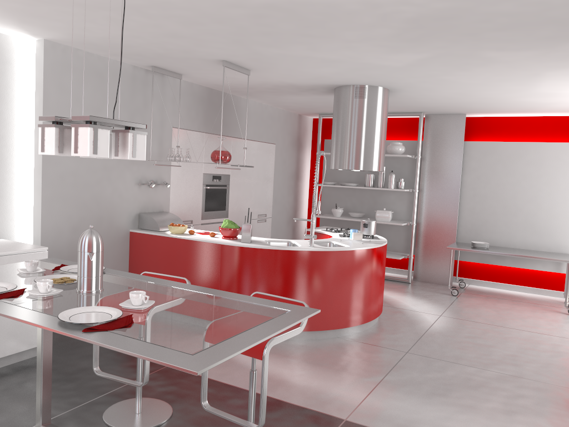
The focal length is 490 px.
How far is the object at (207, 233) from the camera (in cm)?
528.0
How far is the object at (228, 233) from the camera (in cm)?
496.3
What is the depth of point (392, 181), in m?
7.425
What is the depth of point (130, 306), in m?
1.930
